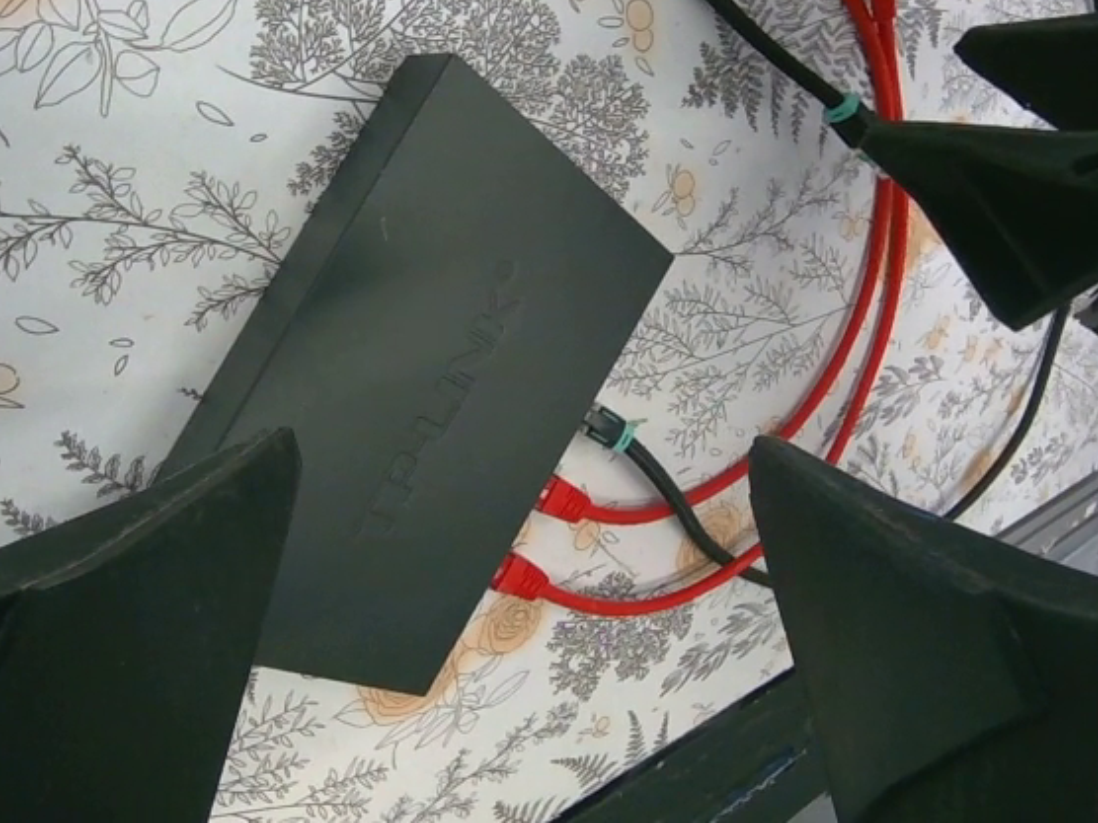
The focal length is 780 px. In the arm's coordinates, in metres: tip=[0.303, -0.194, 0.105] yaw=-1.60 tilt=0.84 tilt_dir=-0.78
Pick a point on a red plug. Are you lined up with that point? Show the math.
Red plug: at (518, 577)
Where the gripper would land if lowered vertically: (377, 369)
Offset right in the picture: about 0.052 m
Offset up in the picture: about -0.086 m
Picture right, in the arm's axes = (cos(yaw), sin(yaw)) = (cos(-1.60), sin(-1.60)) = (-0.029, -1.000)
Picture up, in the arm's axes = (-sin(yaw), cos(yaw)) = (1.000, -0.029)
Move = offset right * picture right + offset up * picture up = 0.052 * (-0.029, -1.000) + (-0.086) * (1.000, -0.029) = (-0.088, -0.050) m
Goal = tip + move = (0.303, -0.194) + (-0.088, -0.050) = (0.215, -0.244) m
Distance to move = sqrt((-0.088)^2 + (-0.050)^2) = 0.101 m
Lined up (within 0.02 m)? 0.101 >= 0.02, so no
